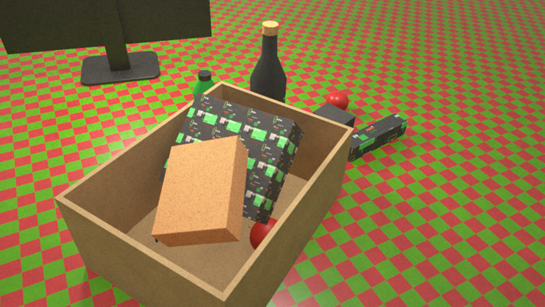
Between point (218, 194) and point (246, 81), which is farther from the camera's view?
point (246, 81)

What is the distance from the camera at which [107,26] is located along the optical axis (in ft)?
3.540

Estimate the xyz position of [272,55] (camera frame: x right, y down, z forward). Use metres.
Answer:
(-0.001, -0.191, 0.770)

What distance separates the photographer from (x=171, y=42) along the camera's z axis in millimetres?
1343

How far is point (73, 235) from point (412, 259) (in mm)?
574

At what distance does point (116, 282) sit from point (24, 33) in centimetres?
78.6

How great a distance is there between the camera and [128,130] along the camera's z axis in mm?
969

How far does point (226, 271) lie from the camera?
678 mm

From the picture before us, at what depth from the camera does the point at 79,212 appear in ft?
1.805

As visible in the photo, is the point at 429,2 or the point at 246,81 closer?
the point at 246,81

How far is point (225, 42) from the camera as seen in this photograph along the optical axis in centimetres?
135.9

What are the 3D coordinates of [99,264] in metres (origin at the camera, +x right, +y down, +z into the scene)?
(-0.275, 0.175, 0.630)

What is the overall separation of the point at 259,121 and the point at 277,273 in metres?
0.247

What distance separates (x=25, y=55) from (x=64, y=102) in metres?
0.335

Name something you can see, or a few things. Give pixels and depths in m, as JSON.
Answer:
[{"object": "monitor", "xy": [103, 30], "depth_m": 1.081}, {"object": "box", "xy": [376, 136], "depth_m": 0.920}]

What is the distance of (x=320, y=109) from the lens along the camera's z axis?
97.2 cm

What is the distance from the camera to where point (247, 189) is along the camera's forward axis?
2.100 feet

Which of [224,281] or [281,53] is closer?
[224,281]
